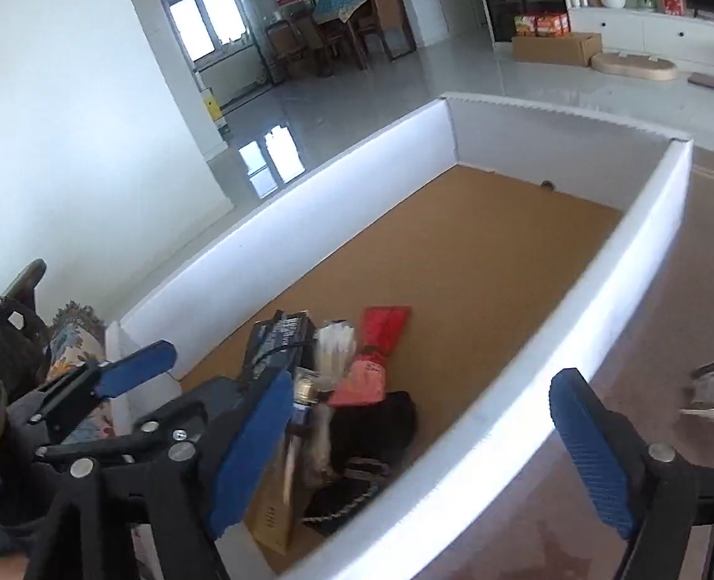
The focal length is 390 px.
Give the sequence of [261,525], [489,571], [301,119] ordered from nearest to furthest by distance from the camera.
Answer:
[489,571]
[261,525]
[301,119]

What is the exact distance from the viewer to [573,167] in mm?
330

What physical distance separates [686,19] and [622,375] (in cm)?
270.8

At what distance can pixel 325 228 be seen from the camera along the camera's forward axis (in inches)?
16.34

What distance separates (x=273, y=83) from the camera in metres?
4.586

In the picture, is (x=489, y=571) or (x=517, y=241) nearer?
(x=489, y=571)

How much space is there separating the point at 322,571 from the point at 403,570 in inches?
2.72

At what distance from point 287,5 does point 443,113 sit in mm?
5318

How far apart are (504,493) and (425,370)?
0.108 meters

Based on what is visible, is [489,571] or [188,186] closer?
[489,571]

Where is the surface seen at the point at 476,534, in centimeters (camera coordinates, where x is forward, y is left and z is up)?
(18.2, -6.2, -14.2)

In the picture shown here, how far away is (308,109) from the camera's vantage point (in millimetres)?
3168

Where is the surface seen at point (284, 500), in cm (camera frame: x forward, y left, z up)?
(23.0, 5.3, -14.1)

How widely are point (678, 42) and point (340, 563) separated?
2.913 meters

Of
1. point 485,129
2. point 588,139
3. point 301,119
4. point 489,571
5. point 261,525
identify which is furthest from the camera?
point 301,119

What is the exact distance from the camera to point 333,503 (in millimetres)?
211

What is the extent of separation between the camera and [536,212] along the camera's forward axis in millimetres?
349

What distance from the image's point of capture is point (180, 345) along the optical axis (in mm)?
372

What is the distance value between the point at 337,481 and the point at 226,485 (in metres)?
0.164

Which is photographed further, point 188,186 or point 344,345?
point 188,186

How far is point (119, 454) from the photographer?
10.8 cm

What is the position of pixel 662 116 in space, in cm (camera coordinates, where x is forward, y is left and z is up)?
(129.9, -145.6, 84.4)

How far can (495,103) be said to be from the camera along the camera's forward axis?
36.6cm
